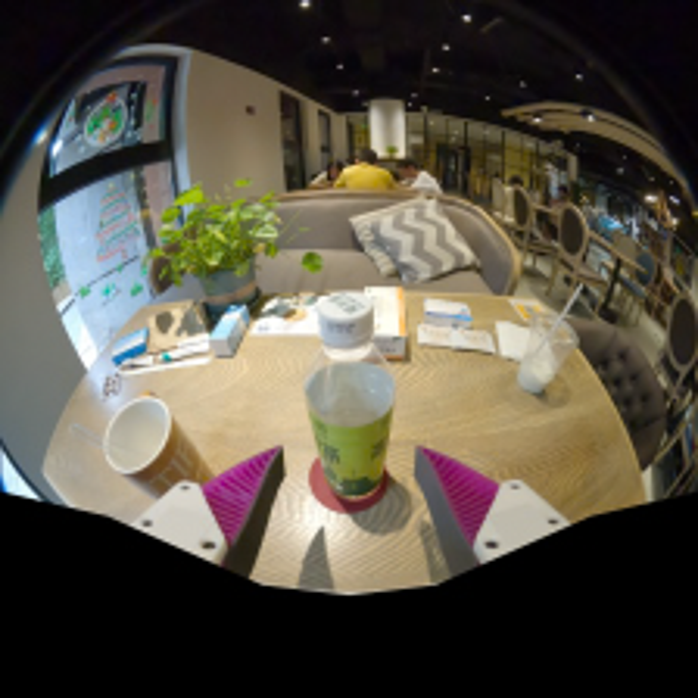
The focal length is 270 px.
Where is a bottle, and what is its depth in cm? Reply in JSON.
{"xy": [350, 387], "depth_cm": 15.6}
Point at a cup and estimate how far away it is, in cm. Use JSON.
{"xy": [543, 356], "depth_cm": 32.0}
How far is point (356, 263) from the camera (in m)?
1.28
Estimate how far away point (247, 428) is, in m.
0.34
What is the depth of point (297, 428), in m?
0.34
